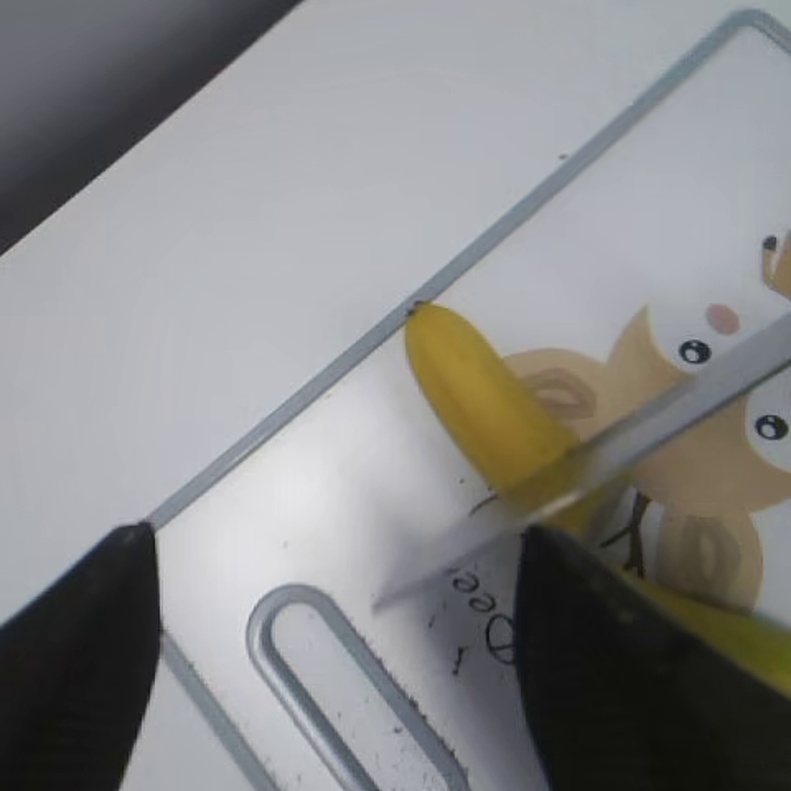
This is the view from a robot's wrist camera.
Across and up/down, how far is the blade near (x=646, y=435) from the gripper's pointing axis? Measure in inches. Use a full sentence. The sideways and vertical offset from the gripper's axis to the blade near (x=646, y=435) is 4.6 inches right and 2.1 inches down.
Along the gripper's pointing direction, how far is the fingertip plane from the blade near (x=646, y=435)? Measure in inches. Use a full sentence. In the pointing direction, the distance still to close between the jaws and the blade near (x=646, y=435) is 6.7 inches.
